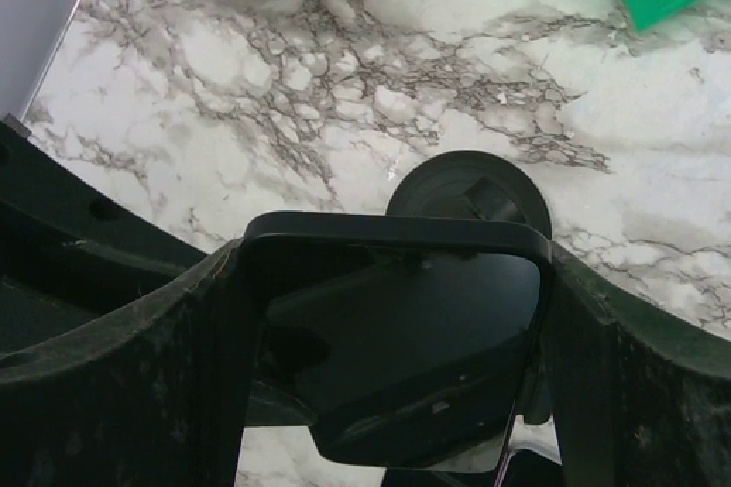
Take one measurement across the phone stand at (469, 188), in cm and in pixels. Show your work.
Real size ≈ 9.7 cm
Edges: (404, 179), (544, 199)
Size in pixels = √((544 - 404)² + (199 - 179)²) = 141 px
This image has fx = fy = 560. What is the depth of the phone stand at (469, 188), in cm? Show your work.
Distance from the camera = focal length · real size / size in pixels = 560 · 9.7 / 141 = 38.5 cm
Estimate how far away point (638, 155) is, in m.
0.36
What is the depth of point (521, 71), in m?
0.40
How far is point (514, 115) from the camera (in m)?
0.39
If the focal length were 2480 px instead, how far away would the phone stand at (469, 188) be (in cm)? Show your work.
Distance from the camera = focal length · real size / size in pixels = 2480 · 9.7 / 141 = 170.6 cm
